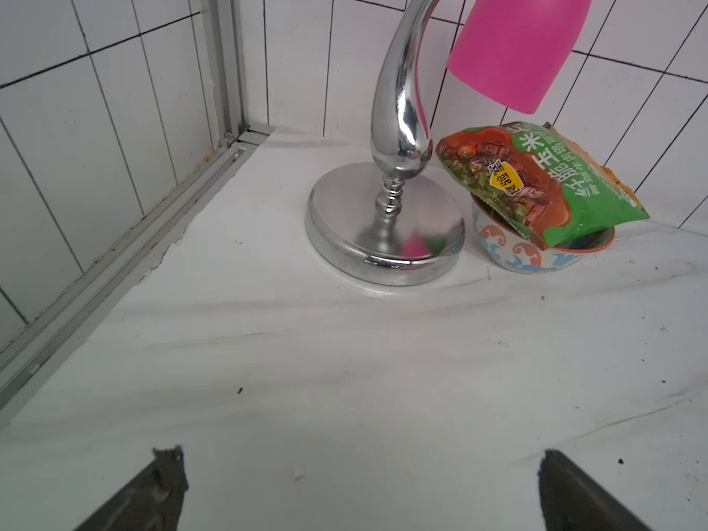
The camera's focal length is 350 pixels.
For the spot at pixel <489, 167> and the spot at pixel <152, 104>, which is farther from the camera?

The spot at pixel <152, 104>

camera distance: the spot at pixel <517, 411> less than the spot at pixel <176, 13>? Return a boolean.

True

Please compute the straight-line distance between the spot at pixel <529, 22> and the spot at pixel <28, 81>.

33.1 centimeters

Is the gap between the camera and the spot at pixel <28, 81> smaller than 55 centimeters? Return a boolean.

True

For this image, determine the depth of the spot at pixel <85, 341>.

20.6 centimeters

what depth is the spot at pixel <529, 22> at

23.2 centimeters

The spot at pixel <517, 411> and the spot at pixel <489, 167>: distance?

16.9 centimeters

